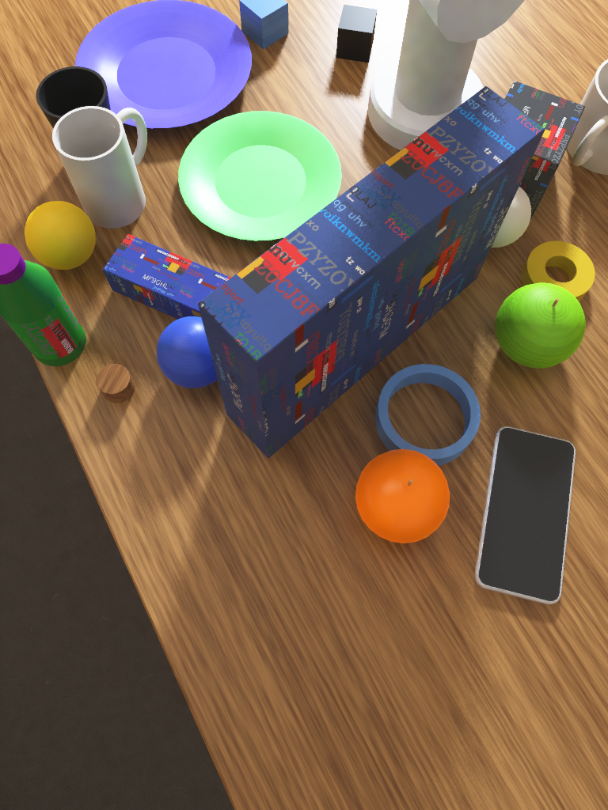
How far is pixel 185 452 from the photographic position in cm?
61.6

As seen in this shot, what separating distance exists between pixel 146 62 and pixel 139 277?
327 millimetres

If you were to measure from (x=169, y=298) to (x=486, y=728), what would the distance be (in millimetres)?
464

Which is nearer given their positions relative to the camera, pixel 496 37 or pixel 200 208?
pixel 200 208

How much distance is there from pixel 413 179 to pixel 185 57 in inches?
18.22

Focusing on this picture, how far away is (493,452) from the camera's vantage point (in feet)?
2.017

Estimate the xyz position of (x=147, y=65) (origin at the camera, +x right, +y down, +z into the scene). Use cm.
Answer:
(-18.6, -40.5, 79.3)

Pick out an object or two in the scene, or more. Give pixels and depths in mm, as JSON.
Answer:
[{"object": "plate", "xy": [259, 175], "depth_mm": 733}]

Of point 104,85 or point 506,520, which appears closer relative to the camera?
point 506,520

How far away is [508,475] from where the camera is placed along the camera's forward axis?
1.978 feet

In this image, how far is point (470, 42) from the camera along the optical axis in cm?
65.4

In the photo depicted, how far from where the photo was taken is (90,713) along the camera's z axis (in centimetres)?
113.6

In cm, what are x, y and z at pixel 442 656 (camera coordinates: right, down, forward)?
(11.5, 20.9, 55.2)

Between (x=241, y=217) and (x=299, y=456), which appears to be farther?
(x=241, y=217)

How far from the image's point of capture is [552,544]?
0.580 metres

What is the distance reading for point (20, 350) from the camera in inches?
54.86

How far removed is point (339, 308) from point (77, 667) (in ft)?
3.189

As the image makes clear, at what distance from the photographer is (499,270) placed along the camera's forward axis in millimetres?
695
